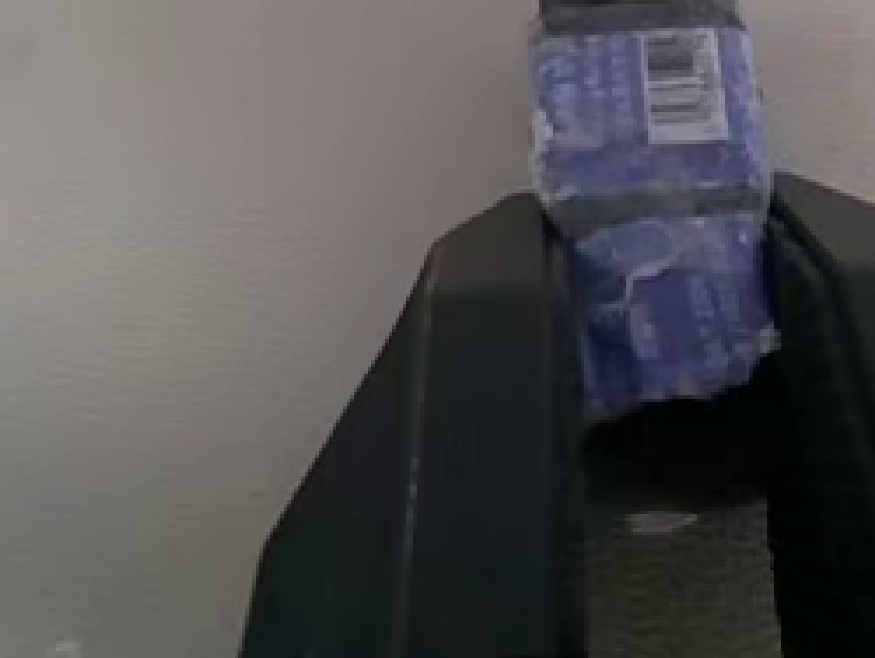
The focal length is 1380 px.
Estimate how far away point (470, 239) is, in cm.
8.7
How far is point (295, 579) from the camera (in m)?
0.064
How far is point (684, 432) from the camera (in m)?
0.085
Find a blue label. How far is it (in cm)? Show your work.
Position in the image: (645, 148)
Edges: (564, 228), (760, 214)
Apparent size = √((760 - 564)² + (228 - 214)²) = 196 px
Physical size ≈ 1.2 cm
Depth = focal length × physical size / apparent size = 1380 × 1.2 / 196 = 8.4 cm
